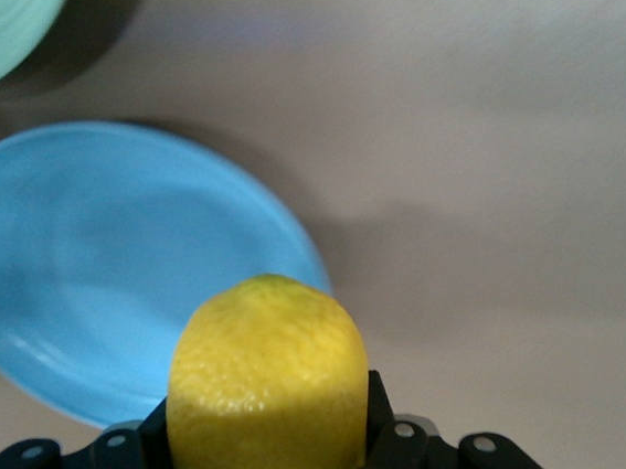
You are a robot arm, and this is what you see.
Seen from the camera, which is farther off, pixel column 346, row 362 or pixel column 138, row 117?
pixel column 138, row 117

How far is pixel column 41, row 216 beyond pixel column 478, row 56 as seen from the camera, in m?
0.045 m

How far away does pixel column 212, row 0 sit from the point where this was shot, in m?
0.175 m

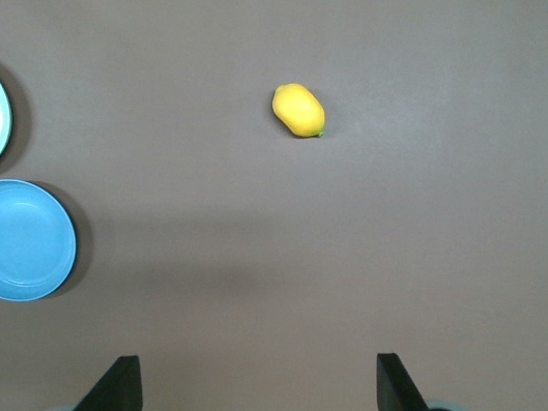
How far away does pixel column 139, row 67 sit from the point where this was shot, in m?
0.634 m

